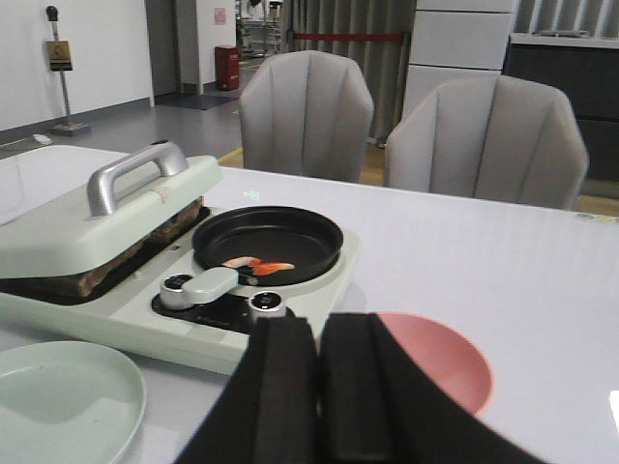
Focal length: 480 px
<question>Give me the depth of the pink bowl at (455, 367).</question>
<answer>About 381 mm.</answer>
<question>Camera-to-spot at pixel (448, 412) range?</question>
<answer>The spot at pixel (448, 412) sits about 73 mm away.</answer>
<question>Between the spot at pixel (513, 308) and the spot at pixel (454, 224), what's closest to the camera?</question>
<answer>The spot at pixel (513, 308) sits closer.</answer>
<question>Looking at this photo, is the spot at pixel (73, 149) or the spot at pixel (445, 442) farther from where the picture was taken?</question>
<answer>The spot at pixel (73, 149) is deeper.</answer>
